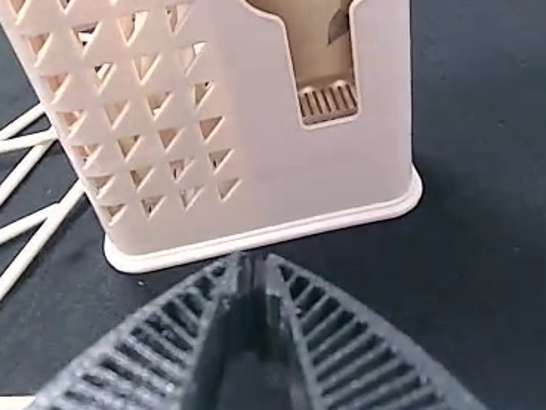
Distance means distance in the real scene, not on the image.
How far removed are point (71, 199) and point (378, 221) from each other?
0.144m

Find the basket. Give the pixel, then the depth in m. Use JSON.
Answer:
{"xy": [219, 61], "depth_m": 0.234}

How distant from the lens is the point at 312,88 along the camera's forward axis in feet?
0.846

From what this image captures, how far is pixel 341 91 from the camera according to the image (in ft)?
0.850

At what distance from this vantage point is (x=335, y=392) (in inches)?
3.78

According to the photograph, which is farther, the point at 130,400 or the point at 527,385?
the point at 527,385

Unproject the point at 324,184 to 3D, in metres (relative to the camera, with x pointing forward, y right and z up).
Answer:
(0.281, 0.022, 0.009)

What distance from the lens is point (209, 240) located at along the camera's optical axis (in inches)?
11.35

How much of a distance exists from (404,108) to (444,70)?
4.22 inches

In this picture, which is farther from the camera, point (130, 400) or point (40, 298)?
point (40, 298)

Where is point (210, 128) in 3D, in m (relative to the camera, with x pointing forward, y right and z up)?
(0.254, -0.024, 0.029)

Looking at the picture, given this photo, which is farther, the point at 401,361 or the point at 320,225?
the point at 320,225

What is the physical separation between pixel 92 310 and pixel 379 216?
0.122 metres

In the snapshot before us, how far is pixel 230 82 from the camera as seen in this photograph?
240 mm

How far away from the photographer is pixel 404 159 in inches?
11.03

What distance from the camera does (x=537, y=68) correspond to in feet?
1.122

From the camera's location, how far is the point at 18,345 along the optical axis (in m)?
0.264
